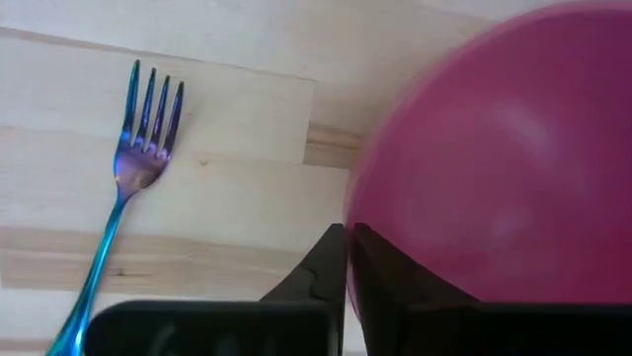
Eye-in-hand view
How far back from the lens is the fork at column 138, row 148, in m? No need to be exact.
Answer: Looks like 0.16 m.
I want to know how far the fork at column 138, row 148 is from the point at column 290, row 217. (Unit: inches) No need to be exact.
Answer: I get 3 in.
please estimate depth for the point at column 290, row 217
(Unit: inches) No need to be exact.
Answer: Its depth is about 7 in.
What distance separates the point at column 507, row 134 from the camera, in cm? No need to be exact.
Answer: That's 15 cm.
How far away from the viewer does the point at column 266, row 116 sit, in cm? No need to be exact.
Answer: 16 cm from the camera.
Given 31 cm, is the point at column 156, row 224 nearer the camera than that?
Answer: Yes.
